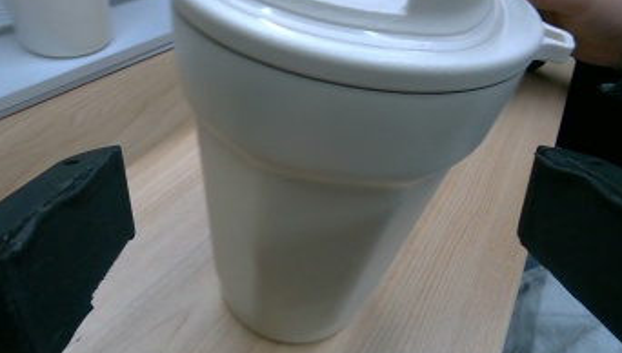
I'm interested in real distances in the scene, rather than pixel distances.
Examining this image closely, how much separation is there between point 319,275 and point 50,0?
252 mm

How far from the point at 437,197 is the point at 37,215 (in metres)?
0.22

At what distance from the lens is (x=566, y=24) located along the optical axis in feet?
1.03

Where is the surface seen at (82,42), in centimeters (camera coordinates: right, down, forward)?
(-16.3, -9.6, 27.4)

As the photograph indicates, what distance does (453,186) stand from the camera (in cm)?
25.9

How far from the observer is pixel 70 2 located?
253 millimetres

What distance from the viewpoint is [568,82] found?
1.303 feet

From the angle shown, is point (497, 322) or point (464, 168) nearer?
point (497, 322)

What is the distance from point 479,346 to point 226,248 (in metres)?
0.13

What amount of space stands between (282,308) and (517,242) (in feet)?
0.50

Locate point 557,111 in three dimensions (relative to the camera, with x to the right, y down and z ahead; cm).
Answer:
(21.7, -5.7, 35.1)

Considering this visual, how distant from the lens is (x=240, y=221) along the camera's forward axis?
0.405 ft

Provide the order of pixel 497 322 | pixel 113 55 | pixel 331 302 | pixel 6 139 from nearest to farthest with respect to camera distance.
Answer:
pixel 331 302 < pixel 497 322 < pixel 6 139 < pixel 113 55

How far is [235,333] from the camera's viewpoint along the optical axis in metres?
0.17

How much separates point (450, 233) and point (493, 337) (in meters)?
0.06

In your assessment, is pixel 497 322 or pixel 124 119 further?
pixel 124 119

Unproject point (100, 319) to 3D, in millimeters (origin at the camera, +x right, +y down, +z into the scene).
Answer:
(-90, 61, 167)

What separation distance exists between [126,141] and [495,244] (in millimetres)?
233

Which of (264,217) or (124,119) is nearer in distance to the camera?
(264,217)

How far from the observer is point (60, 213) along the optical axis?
0.07m

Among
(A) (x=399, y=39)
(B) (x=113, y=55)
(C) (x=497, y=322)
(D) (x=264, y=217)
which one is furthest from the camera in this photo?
(B) (x=113, y=55)

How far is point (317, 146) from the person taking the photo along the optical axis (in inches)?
3.54

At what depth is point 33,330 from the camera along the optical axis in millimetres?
60
